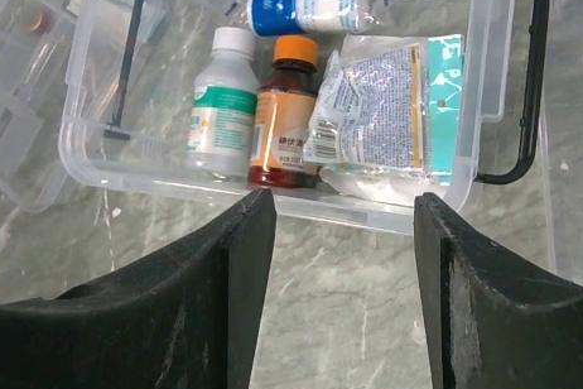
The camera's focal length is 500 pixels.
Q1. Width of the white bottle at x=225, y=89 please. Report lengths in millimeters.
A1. Around 40 millimetres, I'd say.

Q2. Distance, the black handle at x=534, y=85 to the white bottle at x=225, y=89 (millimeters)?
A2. About 193 millimetres apart.

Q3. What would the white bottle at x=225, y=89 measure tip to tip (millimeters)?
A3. 100 millimetres.

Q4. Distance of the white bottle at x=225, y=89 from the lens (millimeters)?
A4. Its depth is about 325 millimetres.

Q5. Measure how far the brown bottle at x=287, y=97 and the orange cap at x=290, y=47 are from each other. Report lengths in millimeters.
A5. Best guess: 36 millimetres.

